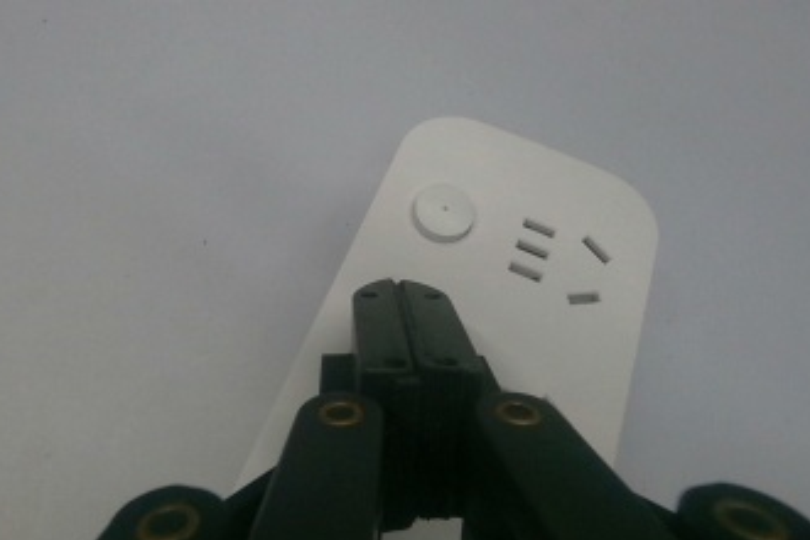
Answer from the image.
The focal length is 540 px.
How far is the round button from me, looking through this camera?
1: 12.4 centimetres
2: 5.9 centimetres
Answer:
1: 12.4 centimetres
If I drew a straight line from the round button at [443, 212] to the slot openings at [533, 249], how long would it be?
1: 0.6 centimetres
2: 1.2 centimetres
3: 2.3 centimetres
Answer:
3: 2.3 centimetres
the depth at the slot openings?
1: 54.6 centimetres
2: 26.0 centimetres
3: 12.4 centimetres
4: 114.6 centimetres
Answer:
3: 12.4 centimetres
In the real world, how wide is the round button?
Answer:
1.5 centimetres
